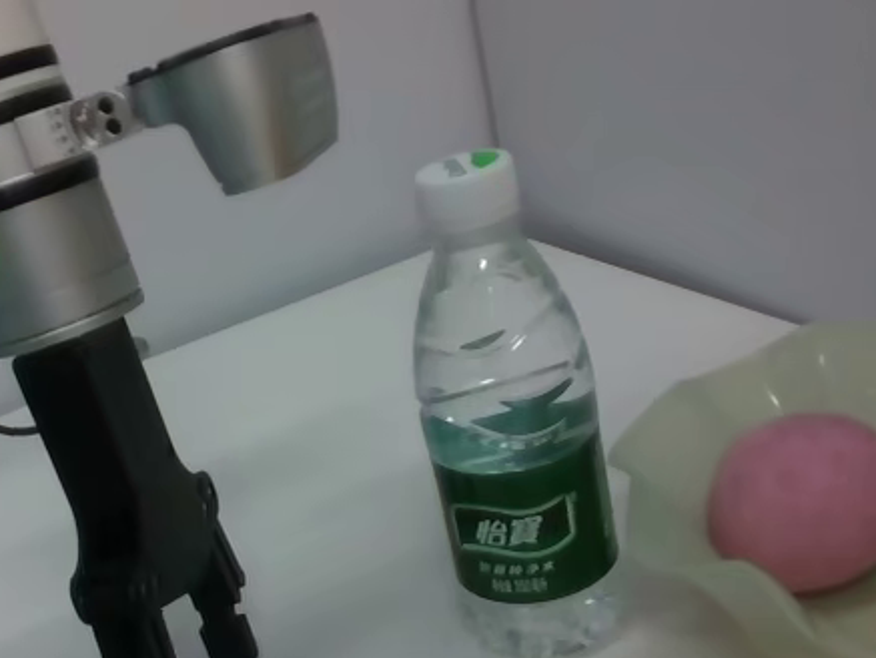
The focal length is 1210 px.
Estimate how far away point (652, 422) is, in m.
0.457
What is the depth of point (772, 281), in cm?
63.6
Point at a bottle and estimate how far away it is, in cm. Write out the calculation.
Position in the image: (504, 380)
Edge pixels: (424, 421), (593, 391)
Apparent span = sqrt((593 - 424)^2 + (421 - 391)^2) = 172 px
Actual span ≈ 5.5 cm
Distance from the camera = focal length * actual span / apparent span = 1210 * 5.5 / 172 = 38.7 cm
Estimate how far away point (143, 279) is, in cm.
83.5
